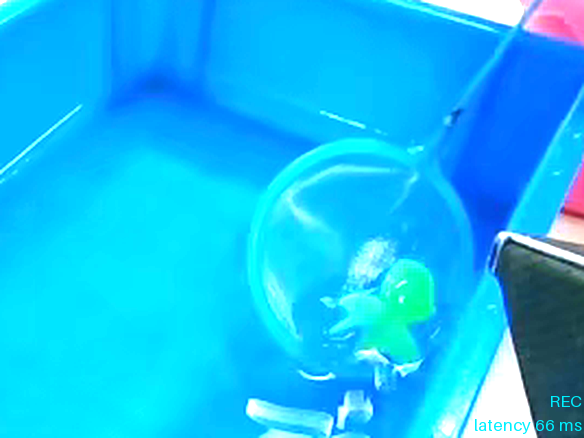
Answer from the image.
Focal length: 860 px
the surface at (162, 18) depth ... 348 millimetres
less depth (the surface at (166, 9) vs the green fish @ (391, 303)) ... the green fish @ (391, 303)
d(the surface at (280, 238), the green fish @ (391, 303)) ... 43 millimetres
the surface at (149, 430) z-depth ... 230 millimetres
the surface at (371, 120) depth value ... 335 millimetres
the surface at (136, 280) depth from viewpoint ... 275 millimetres
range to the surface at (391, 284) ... 261 millimetres
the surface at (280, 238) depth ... 278 millimetres
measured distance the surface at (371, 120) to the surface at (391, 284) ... 93 millimetres
